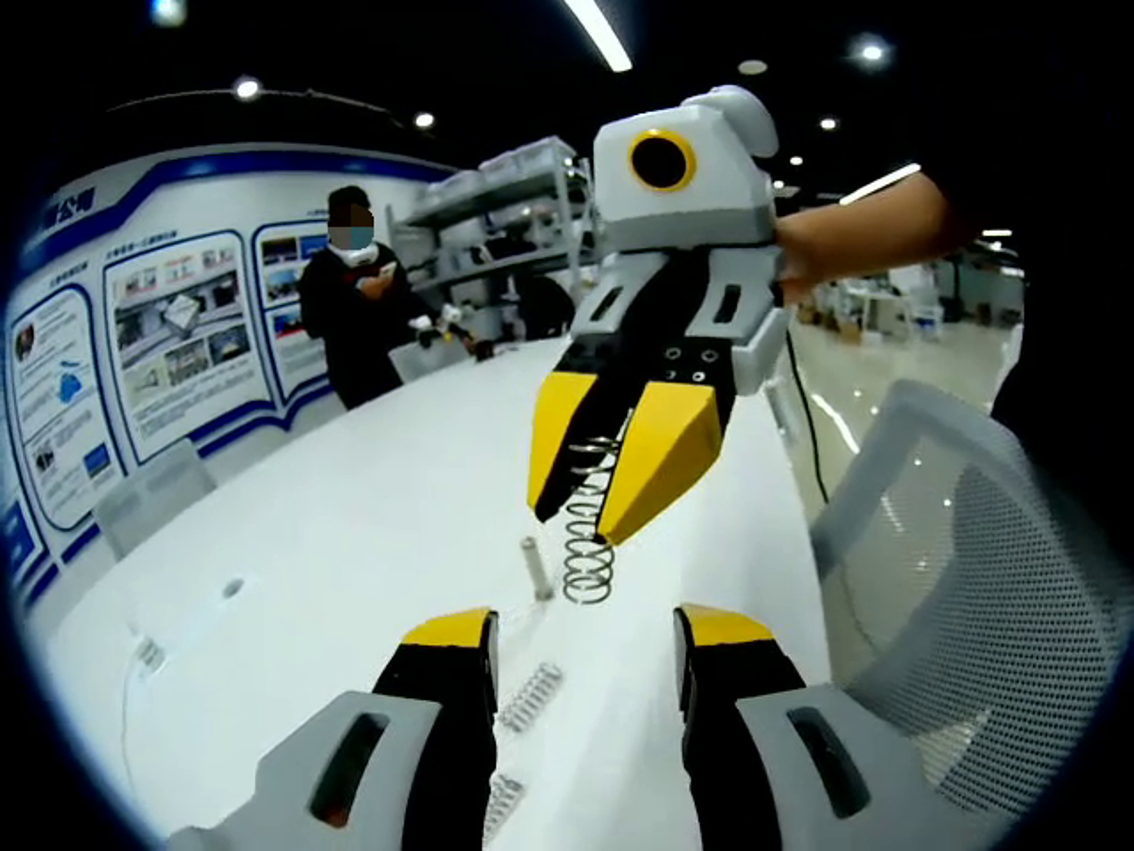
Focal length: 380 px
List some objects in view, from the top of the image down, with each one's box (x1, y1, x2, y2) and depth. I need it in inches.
metal shelf rack: [386, 158, 595, 298]; 84.6 in
blue white wall poster: [253, 222, 328, 401]; 60.0 in
metal cylinder: [521, 537, 553, 601]; 10.9 in

